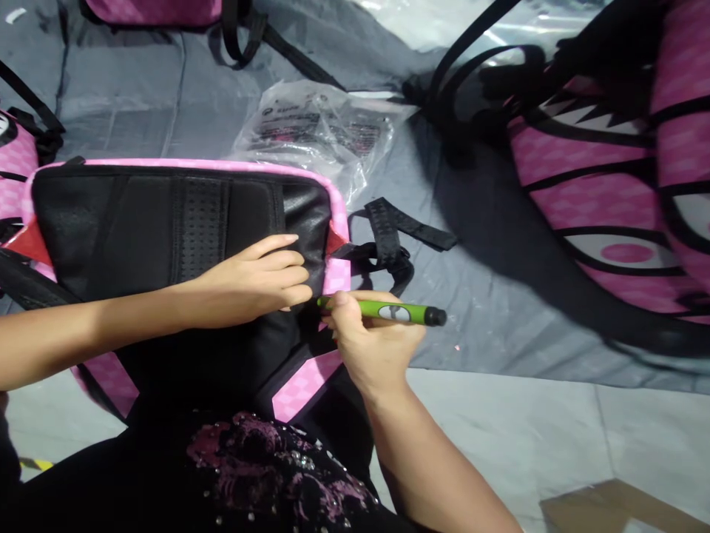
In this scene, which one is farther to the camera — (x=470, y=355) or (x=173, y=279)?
(x=470, y=355)

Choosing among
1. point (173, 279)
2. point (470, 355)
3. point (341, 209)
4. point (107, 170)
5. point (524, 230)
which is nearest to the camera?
point (107, 170)

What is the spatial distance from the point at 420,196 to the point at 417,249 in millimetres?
114

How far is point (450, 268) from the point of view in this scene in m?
0.441

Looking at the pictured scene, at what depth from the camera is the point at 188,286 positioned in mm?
169

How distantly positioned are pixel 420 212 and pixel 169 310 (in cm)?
40.5

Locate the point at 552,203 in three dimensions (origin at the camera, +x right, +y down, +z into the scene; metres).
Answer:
(0.231, -0.110, 0.474)

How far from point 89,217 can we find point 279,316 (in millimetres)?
241

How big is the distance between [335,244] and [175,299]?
17.8 centimetres

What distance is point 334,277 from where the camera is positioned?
28.7 cm

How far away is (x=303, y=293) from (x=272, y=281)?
3.4 cm

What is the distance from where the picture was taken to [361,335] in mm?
229

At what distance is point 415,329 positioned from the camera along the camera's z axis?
237mm

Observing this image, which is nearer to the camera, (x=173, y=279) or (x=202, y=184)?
(x=202, y=184)

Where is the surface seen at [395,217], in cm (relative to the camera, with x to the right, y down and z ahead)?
(5.2, -9.7, 42.1)

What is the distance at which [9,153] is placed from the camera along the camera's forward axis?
0.162 meters

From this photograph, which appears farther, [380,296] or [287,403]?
[287,403]

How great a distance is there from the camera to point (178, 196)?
0.166m

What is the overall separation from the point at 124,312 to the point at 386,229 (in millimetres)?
310

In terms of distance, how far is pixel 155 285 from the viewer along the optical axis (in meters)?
0.191

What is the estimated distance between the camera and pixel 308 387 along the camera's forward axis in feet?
0.942

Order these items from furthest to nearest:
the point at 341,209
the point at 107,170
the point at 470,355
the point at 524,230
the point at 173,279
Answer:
the point at 524,230
the point at 470,355
the point at 341,209
the point at 173,279
the point at 107,170

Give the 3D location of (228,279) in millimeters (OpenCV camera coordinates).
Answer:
(-98, 15, 177)
